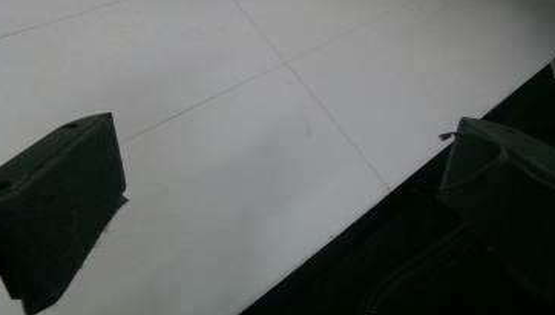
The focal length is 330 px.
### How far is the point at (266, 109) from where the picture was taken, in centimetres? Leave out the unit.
20.7

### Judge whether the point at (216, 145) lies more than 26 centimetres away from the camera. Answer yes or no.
no

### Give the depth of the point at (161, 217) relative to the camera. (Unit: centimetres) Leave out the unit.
16.5

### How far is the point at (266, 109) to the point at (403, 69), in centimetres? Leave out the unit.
11.8

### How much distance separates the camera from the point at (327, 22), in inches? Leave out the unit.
10.0

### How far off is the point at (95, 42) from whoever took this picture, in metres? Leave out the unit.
0.196

